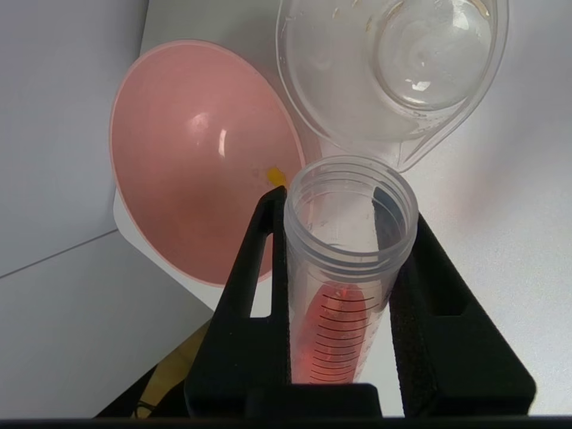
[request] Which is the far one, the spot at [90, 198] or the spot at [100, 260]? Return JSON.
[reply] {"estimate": "spot at [100, 260]"}
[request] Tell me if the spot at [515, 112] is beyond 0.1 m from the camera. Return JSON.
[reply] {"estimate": true}
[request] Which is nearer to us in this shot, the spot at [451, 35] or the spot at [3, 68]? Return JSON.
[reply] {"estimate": "spot at [451, 35]"}
